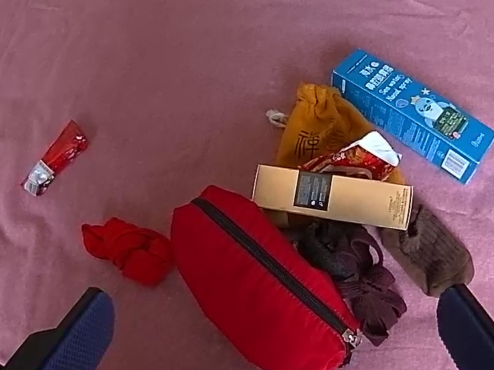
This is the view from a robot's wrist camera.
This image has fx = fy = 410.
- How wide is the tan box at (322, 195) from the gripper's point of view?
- 3.4 centimeters
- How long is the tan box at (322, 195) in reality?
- 12.2 centimeters
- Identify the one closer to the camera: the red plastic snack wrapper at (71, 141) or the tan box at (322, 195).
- the tan box
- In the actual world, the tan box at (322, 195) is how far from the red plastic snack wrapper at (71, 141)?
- 30.5 centimeters
